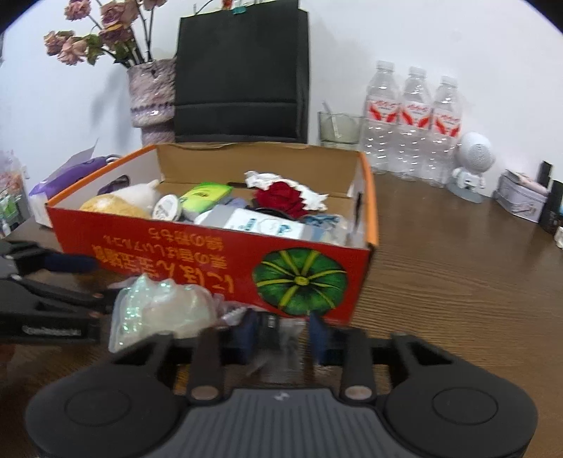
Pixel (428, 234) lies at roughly 30 centimeters from the camera.
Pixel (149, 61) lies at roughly 39 centimeters from the camera.
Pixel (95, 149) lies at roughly 70 centimeters from the camera.
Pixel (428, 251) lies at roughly 27 centimeters from the camera.
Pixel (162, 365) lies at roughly 7 centimeters from the camera.
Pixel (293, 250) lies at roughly 15 centimeters from the camera.
